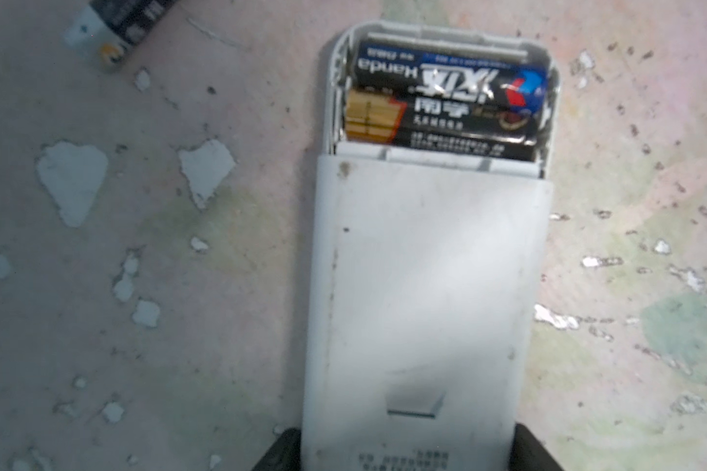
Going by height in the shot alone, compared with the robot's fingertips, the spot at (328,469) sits lower.
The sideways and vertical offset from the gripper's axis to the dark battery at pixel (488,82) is 20 mm to the right and 86 mm up.
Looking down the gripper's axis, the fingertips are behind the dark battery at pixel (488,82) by 18 mm.
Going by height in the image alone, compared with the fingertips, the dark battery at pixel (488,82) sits higher.
